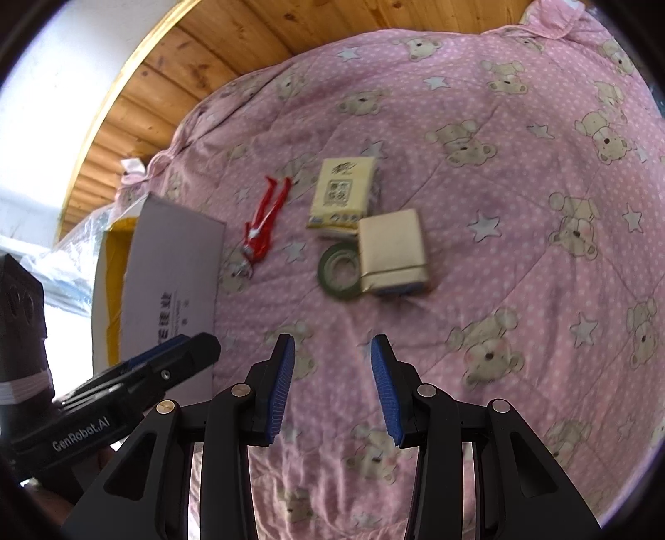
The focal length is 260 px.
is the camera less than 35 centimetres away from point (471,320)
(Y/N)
Y
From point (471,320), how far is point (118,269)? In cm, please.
It comes to 50.9 centimetres.
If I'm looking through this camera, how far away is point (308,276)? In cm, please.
It's 23.9 centimetres away.
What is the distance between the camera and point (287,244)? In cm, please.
I'd estimate 25.8 centimetres.
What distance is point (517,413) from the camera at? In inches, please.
Somewhere near 2.3 inches.
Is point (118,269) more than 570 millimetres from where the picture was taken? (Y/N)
N
